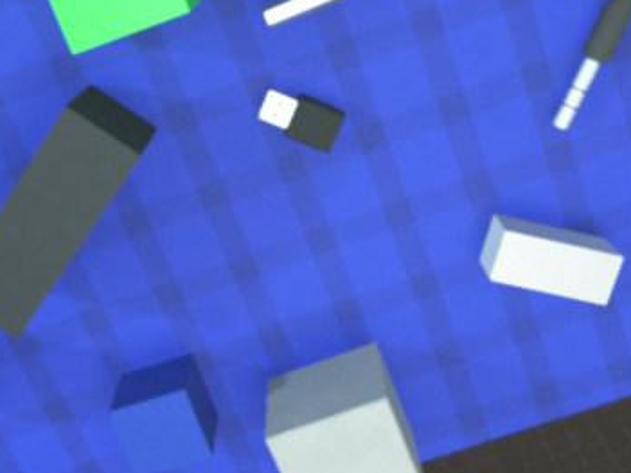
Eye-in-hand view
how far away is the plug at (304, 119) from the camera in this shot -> Approximately 0.374 metres.
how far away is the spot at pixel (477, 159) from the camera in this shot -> Approximately 0.392 metres.
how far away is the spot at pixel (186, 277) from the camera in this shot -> Approximately 0.406 metres.
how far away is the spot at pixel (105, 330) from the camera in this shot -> Approximately 0.414 metres.
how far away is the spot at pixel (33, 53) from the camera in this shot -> Approximately 0.373 metres.
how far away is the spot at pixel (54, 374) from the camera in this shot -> Approximately 0.420 metres.
